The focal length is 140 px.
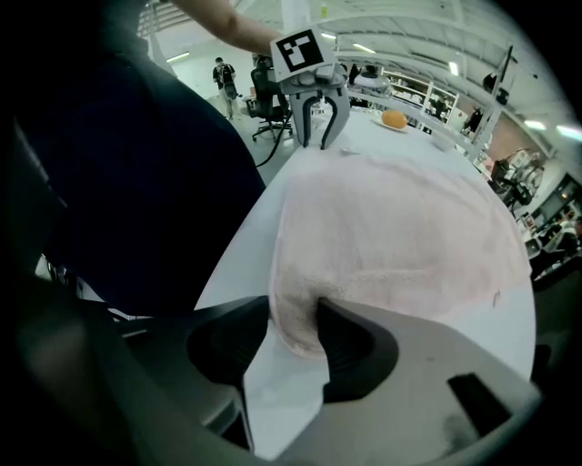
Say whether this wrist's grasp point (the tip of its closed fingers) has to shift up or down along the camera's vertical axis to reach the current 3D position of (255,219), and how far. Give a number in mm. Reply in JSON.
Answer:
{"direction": "up", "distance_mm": 63}

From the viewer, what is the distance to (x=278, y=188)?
18.8 centimetres

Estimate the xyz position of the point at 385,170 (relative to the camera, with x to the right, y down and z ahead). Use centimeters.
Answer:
(16.3, -10.0, 20.0)

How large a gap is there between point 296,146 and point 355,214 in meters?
2.019

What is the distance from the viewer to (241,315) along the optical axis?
7.1 centimetres

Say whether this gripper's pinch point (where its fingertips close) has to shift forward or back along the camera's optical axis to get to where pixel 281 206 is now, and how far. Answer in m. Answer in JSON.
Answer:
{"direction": "forward", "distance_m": 0.063}

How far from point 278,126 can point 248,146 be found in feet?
2.008

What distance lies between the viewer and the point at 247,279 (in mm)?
122

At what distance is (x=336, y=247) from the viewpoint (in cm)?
13.4

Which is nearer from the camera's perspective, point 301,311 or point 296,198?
point 301,311

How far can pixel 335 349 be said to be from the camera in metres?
0.067

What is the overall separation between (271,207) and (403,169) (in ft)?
0.822

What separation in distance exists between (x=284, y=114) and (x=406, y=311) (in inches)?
93.32

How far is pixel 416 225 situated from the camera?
137mm

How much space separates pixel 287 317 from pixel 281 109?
2303 millimetres

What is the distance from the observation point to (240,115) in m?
3.109

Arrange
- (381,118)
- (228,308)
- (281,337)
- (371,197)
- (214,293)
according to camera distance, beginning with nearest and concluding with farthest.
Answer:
(228,308) → (281,337) → (214,293) → (371,197) → (381,118)

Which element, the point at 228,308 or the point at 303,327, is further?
the point at 303,327

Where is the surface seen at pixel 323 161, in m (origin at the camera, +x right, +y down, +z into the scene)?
(0.055, -0.115, 0.221)

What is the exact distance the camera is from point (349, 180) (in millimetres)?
189

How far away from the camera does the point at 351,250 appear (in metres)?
0.129

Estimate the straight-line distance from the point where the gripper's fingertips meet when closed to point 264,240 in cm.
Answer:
5.9

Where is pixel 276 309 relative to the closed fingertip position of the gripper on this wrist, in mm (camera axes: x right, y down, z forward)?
(-6, 19, 3)

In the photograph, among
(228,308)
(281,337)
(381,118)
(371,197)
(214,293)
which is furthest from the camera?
(381,118)

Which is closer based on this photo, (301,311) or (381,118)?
(301,311)

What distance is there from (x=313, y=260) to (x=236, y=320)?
0.083 m

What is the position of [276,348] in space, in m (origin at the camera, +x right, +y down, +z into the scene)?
(-0.012, 0.096, 0.089)
